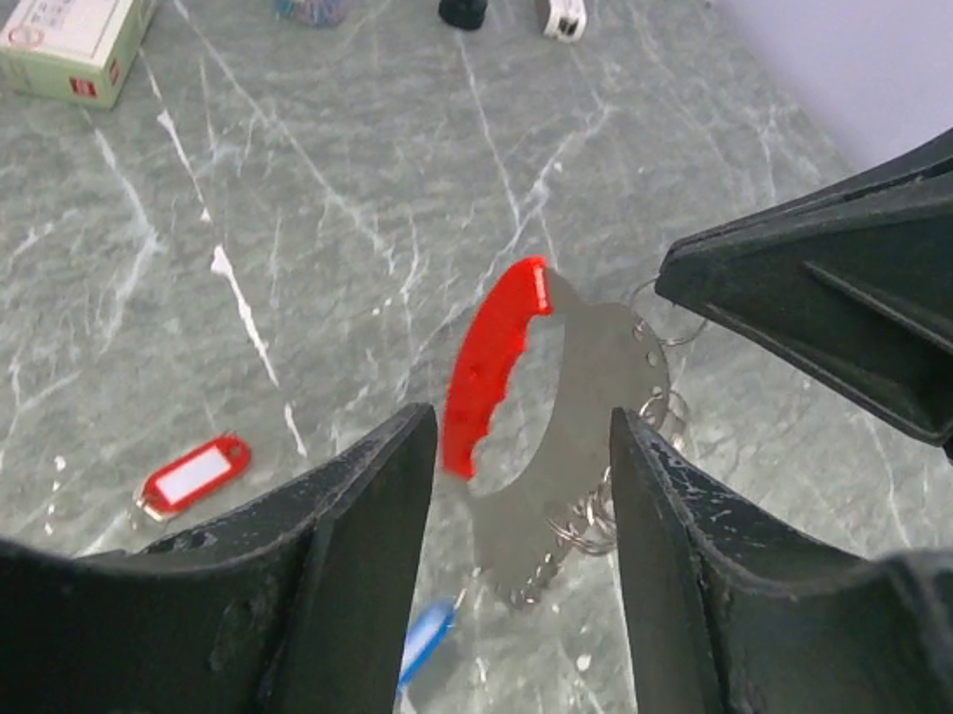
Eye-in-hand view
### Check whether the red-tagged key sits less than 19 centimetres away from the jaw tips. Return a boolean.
false

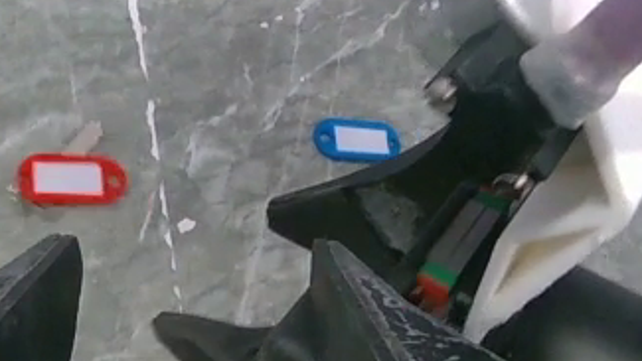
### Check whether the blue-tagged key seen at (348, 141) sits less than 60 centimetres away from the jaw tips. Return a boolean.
true

